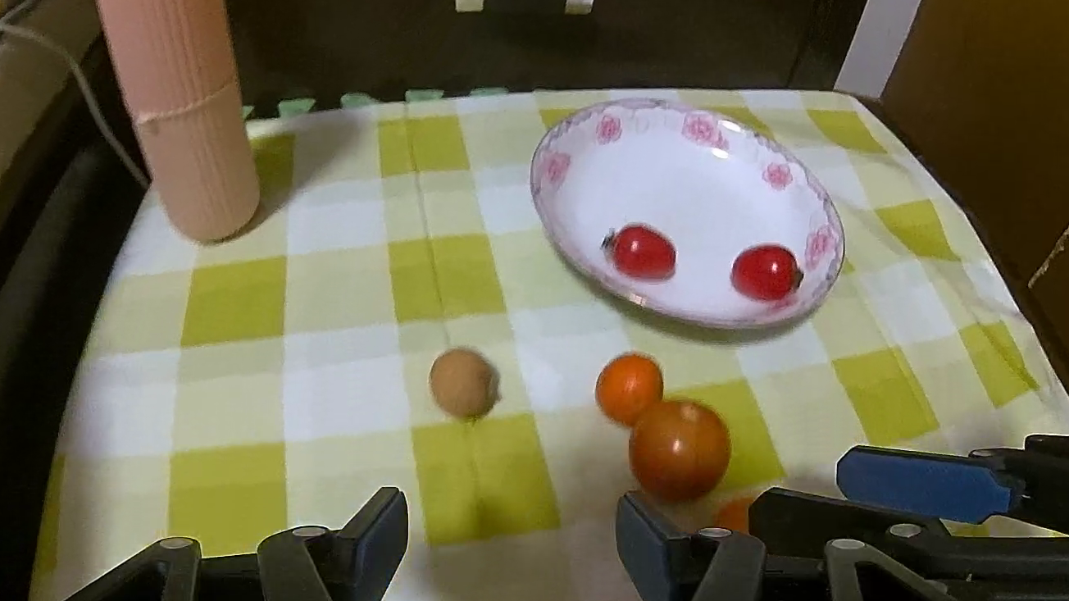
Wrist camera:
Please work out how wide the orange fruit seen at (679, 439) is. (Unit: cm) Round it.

4

